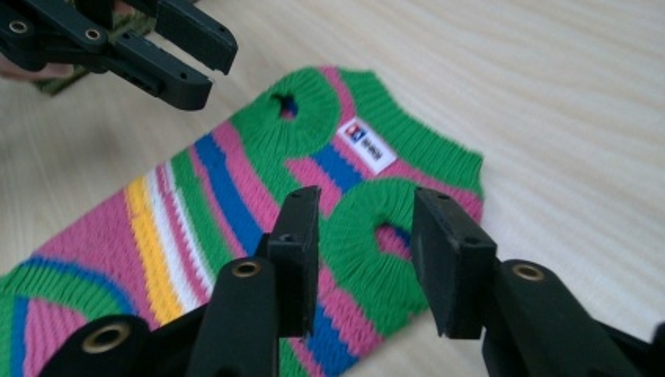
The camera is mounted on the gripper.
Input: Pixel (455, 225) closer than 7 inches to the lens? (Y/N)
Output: Y.
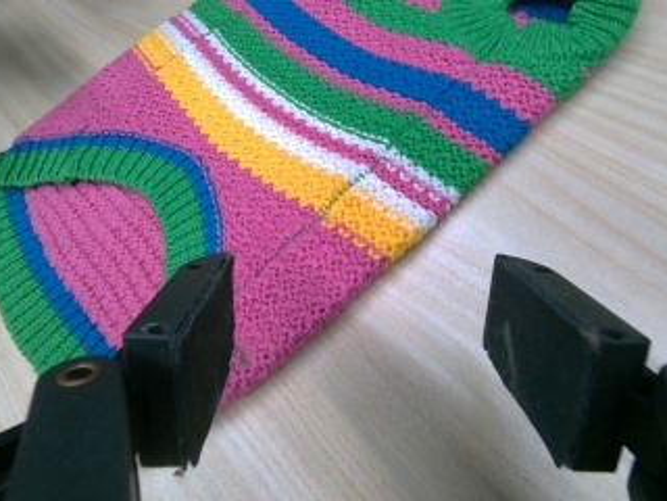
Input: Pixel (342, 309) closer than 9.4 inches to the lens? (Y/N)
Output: Y.
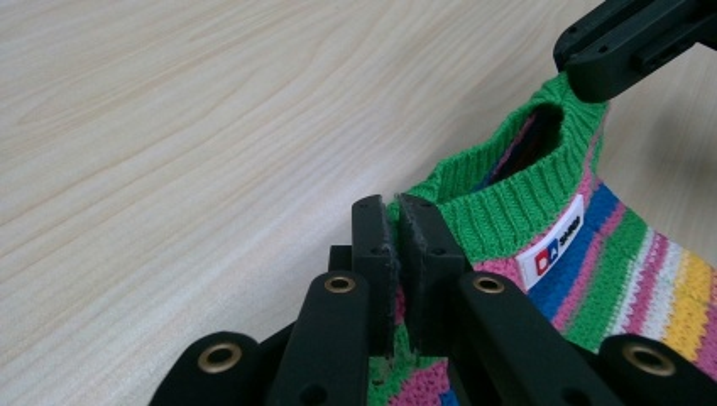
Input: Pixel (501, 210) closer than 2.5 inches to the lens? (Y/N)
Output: N.
